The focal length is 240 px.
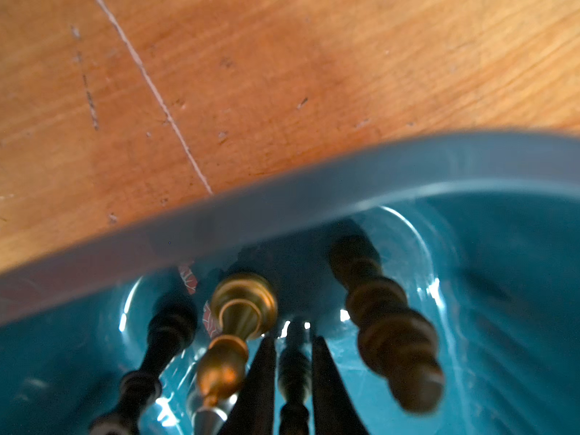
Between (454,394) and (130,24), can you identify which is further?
(454,394)

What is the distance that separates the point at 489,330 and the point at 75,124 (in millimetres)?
163

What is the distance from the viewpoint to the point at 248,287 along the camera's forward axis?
0.09 metres

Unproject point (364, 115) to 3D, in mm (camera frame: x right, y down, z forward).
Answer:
(25, -33, 83)

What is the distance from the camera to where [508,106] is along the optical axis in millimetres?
80

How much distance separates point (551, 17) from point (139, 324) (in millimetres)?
178

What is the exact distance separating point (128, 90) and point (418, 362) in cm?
11.0

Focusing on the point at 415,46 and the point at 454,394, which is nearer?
the point at 415,46

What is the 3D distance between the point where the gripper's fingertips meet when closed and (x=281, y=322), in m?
0.009

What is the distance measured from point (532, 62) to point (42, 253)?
0.19 meters

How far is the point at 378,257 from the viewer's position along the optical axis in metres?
0.09

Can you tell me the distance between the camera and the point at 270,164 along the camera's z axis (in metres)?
0.09

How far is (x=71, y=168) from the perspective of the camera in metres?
0.09

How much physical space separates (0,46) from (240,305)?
0.12 metres

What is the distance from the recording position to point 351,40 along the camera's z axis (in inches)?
3.03

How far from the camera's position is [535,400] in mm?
75

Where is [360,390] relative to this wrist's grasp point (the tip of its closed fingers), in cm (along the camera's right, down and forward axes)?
(3.1, 2.2, 1.1)

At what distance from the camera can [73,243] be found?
0.327 feet

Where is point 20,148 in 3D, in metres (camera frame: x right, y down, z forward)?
(-0.102, -0.024, 0.091)

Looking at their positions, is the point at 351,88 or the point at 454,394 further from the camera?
the point at 454,394

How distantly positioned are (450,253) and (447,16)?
0.237 feet

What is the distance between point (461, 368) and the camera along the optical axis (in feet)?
0.33

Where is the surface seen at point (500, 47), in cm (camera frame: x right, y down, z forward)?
(6.7, -5.0, 7.6)

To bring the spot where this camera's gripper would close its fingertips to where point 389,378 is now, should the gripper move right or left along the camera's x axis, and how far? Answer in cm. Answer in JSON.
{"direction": "right", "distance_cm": 1.9}

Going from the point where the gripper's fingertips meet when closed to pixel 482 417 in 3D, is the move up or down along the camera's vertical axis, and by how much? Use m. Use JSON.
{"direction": "down", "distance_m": 0.031}
